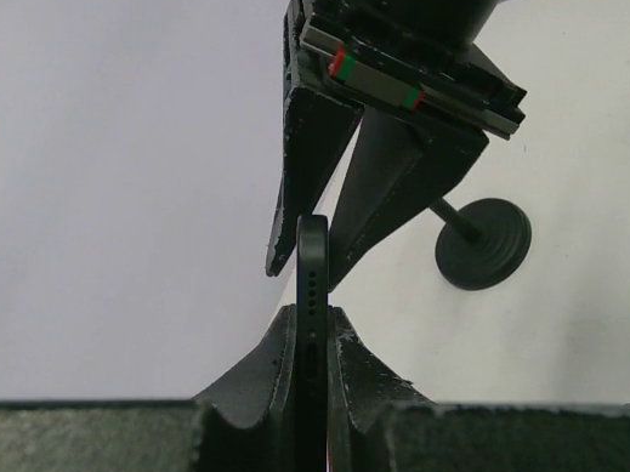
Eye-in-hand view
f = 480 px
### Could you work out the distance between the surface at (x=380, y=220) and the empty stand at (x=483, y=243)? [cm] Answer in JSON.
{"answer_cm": 37.7}

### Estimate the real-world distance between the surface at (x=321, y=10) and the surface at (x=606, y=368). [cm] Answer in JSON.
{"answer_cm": 38.5}

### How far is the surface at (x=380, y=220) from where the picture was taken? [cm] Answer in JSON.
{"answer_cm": 17.7}

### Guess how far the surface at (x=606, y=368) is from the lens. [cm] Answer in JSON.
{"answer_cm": 38.4}

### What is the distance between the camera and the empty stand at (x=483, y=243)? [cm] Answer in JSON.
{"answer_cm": 51.8}

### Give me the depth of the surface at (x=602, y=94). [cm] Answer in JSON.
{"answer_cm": 52.2}

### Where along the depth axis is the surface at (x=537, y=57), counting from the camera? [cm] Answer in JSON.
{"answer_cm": 62.4}

